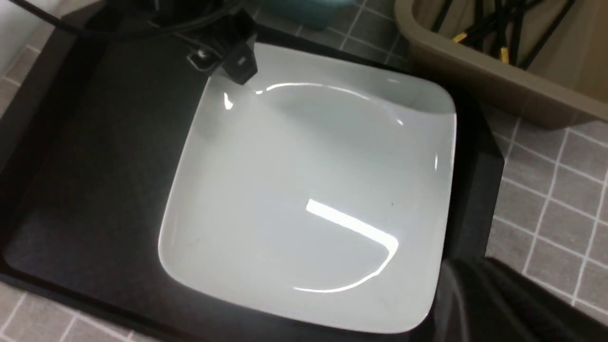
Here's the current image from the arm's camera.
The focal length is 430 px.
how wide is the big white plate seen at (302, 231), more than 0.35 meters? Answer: no
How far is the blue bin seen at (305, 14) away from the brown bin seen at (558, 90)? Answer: about 0.238 meters
